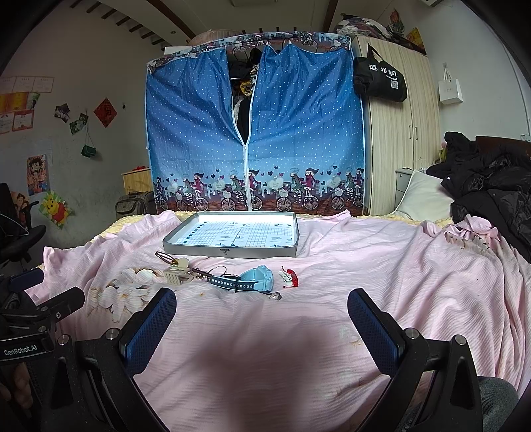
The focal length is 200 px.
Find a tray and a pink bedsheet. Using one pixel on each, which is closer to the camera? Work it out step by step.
Tray: pixel (233, 234), depth ≈ 59.7 cm
Pink bedsheet: pixel (236, 362), depth ≈ 20.3 cm
Compare the depths: 20.3 < 59.7
Answer: pink bedsheet
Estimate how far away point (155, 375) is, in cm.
17.7
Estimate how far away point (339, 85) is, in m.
0.993
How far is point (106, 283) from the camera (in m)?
0.303
